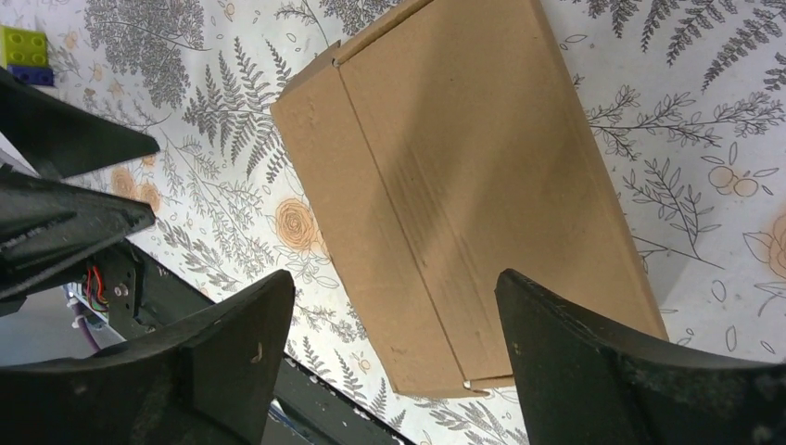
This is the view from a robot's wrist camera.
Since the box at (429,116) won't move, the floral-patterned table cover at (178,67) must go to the right in the image to meet it.
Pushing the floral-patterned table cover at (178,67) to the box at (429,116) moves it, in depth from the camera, closer
